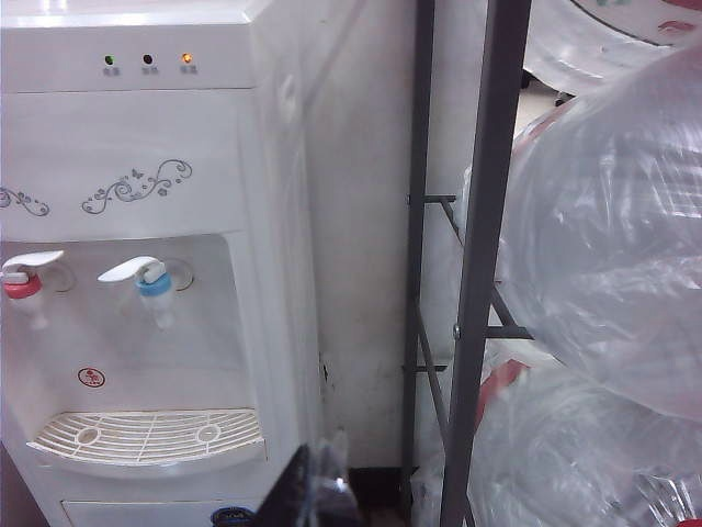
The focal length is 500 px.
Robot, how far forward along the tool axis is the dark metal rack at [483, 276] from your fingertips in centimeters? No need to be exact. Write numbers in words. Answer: Twenty-three centimetres
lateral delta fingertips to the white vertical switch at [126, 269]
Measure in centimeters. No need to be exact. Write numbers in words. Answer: Sixteen centimetres to the left
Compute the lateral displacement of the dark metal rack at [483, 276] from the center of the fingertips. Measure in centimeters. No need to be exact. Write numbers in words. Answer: Nine centimetres to the right
